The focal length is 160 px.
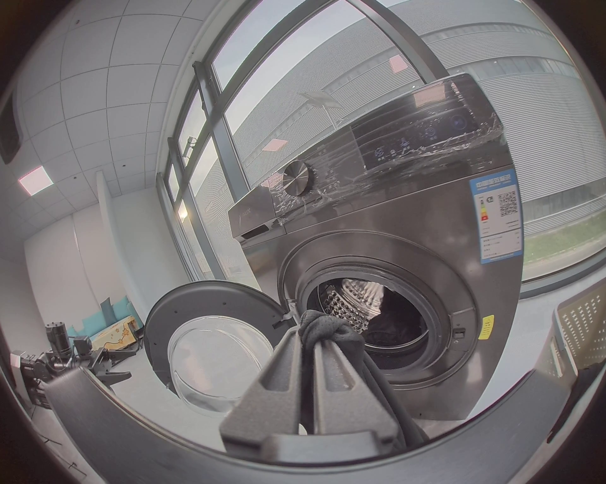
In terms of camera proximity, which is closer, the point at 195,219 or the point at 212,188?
the point at 212,188

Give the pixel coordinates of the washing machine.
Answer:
[410, 208]

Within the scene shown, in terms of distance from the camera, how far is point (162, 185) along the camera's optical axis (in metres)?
2.76

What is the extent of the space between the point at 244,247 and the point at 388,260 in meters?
0.37

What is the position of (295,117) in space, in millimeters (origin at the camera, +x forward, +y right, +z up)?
(952, -59, 839)

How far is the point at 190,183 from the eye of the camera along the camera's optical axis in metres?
2.14

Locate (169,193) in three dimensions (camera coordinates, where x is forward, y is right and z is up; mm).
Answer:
(2866, -2925, 1051)

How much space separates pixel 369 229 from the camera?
23.0cm

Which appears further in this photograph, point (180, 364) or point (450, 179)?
point (180, 364)

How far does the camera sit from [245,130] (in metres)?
1.23

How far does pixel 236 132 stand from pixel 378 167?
1.61 metres

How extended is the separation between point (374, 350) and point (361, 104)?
1.11m

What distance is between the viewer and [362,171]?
7.88 inches

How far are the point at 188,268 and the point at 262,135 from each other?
2.86 meters

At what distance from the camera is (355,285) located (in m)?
0.62

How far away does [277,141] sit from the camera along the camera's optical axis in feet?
3.58

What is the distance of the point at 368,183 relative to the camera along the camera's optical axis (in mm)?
203

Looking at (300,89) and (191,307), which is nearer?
(191,307)
